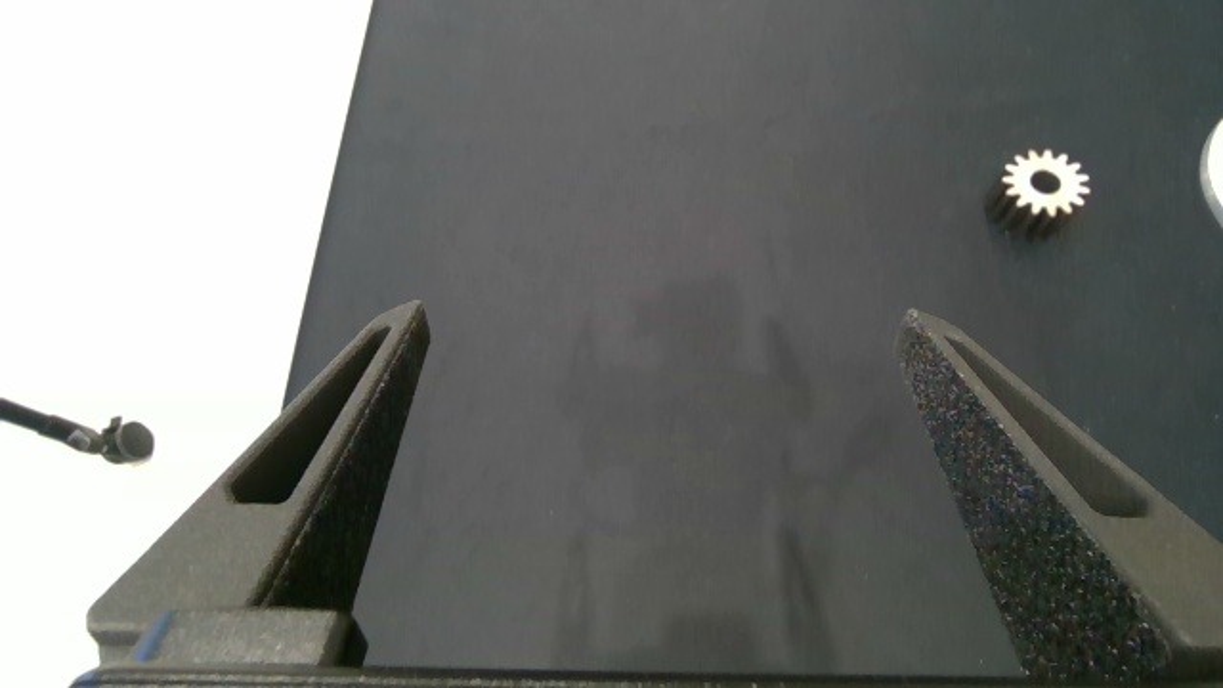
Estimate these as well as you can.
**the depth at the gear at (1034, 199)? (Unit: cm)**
Approximately 33.1 centimeters.

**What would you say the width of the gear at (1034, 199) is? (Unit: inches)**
Approximately 1.5 inches.

